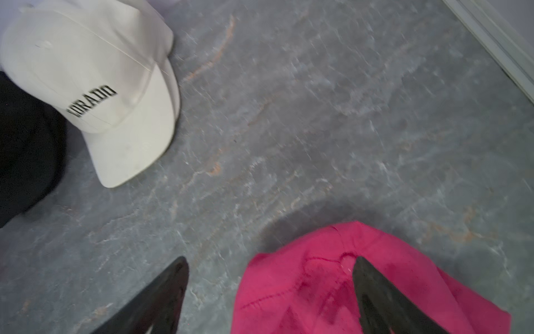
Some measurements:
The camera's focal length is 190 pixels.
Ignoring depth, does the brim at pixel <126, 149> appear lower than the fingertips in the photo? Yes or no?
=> No.
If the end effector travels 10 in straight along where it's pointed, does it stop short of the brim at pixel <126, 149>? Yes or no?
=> No.
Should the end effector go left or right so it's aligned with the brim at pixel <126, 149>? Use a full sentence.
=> Horizontally, the brim at pixel <126, 149> is offset from the gripper to the left.
